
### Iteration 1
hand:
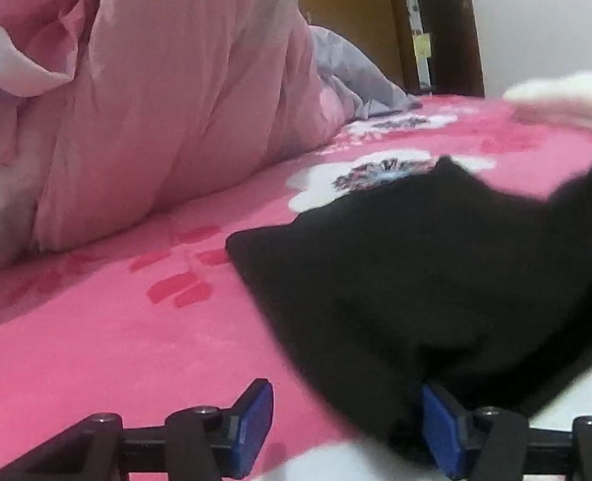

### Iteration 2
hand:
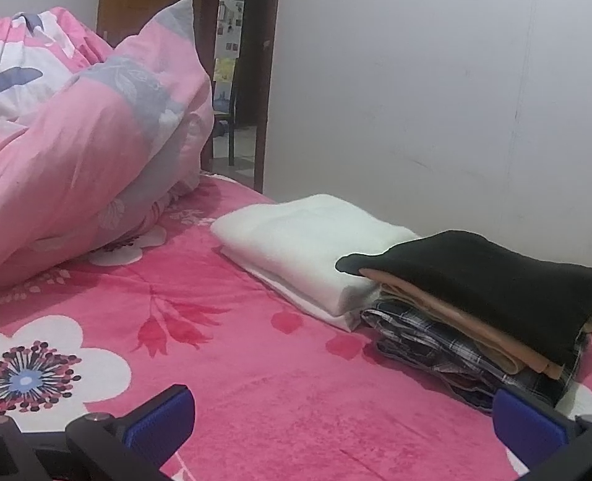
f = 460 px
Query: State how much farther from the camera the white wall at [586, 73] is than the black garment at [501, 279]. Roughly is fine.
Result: 23 inches
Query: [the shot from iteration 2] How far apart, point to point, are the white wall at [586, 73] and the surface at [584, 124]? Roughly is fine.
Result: 6 inches
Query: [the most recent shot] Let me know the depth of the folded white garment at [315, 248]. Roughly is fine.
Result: 25 inches
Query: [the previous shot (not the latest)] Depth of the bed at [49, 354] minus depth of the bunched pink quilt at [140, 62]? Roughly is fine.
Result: -5 inches
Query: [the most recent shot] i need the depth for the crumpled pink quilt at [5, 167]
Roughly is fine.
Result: 20 inches
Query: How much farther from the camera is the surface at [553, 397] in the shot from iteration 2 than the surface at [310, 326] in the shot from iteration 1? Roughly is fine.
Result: 5 inches
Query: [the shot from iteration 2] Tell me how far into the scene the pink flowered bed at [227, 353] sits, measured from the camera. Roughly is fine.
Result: 20 inches
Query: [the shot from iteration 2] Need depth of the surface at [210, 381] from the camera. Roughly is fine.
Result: 18 inches
